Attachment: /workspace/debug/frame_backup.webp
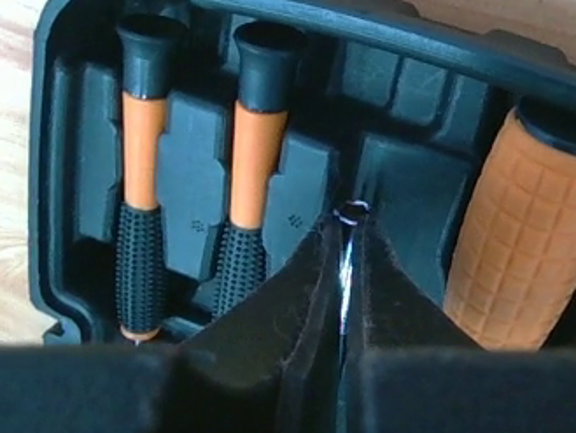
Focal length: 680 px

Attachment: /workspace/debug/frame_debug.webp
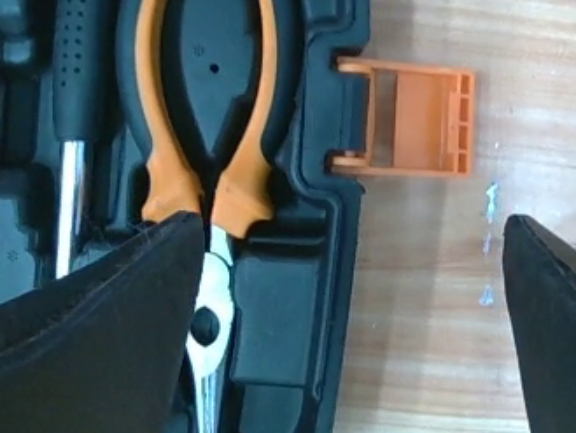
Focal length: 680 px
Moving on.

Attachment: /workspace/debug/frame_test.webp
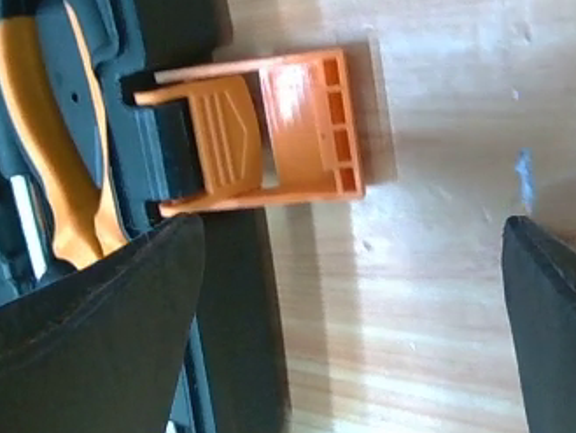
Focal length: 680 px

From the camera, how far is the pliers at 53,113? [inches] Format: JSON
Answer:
{"estimate_in": 7.9}
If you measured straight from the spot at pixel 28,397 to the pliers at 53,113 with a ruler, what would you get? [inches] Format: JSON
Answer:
{"estimate_in": 5.2}
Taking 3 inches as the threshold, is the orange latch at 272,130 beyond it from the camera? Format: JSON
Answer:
{"estimate": true}
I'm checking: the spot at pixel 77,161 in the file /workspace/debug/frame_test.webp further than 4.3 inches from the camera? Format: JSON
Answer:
{"estimate": true}
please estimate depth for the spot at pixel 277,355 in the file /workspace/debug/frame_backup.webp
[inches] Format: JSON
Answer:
{"estimate_in": 3.1}
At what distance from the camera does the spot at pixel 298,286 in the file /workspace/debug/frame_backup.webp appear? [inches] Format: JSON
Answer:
{"estimate_in": 4.1}
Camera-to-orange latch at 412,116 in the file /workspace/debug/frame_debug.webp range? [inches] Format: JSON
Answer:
{"estimate_in": 8.9}
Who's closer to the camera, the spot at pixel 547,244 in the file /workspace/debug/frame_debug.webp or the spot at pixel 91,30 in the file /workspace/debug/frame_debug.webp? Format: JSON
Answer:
{"estimate": "spot at pixel 547,244 in the file /workspace/debug/frame_debug.webp"}
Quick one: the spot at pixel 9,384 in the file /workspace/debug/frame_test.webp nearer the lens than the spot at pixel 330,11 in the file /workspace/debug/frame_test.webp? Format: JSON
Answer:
{"estimate": true}
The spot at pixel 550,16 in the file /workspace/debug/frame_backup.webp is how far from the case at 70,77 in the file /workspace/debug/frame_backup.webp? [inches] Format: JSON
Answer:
{"estimate_in": 4.3}
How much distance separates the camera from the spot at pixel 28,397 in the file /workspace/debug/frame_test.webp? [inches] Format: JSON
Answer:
{"estimate_in": 3.3}
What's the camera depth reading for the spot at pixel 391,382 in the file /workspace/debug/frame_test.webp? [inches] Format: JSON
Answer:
{"estimate_in": 7.3}
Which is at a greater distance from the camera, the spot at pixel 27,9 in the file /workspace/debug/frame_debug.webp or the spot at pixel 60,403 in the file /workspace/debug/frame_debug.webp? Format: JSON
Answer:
{"estimate": "spot at pixel 27,9 in the file /workspace/debug/frame_debug.webp"}
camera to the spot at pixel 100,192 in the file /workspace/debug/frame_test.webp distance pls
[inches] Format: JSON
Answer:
{"estimate_in": 7.8}
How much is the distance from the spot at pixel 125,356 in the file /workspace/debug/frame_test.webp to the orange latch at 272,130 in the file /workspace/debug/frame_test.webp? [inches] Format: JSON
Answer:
{"estimate_in": 3.0}
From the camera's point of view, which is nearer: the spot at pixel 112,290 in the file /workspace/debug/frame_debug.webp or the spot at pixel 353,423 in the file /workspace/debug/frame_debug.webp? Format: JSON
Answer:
{"estimate": "spot at pixel 112,290 in the file /workspace/debug/frame_debug.webp"}
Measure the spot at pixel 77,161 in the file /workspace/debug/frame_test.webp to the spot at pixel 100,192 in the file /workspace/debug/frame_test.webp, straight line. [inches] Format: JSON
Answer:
{"estimate_in": 0.5}
